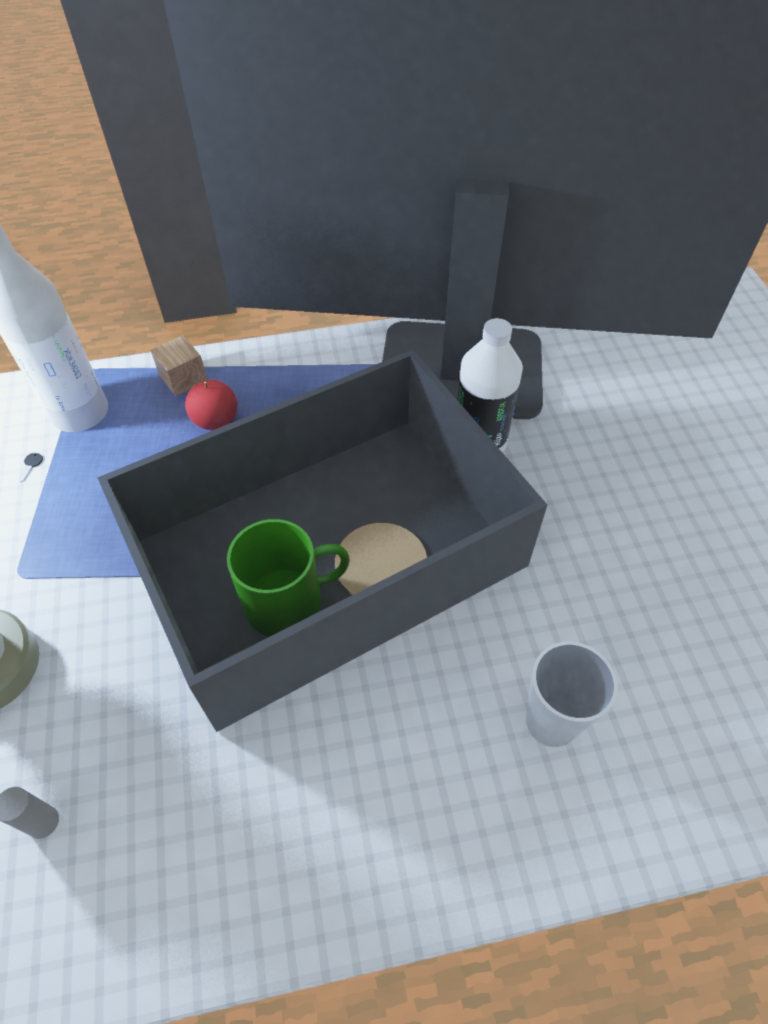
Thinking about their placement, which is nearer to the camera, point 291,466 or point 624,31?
point 624,31

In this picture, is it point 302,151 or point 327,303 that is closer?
point 302,151

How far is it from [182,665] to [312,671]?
0.475 feet

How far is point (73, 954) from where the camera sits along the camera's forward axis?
0.605 metres

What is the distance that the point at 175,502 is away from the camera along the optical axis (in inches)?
32.20

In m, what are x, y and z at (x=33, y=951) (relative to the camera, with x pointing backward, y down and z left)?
(-0.607, 0.371, 0.296)

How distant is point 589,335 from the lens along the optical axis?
3.410 feet

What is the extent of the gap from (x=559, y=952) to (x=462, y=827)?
92.6cm

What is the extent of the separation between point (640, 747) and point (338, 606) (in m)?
0.329

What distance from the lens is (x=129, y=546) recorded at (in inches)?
27.25

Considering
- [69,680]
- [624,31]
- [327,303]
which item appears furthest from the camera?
[327,303]

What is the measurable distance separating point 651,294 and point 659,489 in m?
0.234

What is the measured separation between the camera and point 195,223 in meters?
2.123

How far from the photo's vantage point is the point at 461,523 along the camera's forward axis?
0.847 metres

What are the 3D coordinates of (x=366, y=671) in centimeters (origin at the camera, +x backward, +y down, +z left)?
(-74.8, 16.6, 1.8)

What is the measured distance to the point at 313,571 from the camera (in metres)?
0.714

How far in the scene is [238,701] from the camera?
0.683 metres
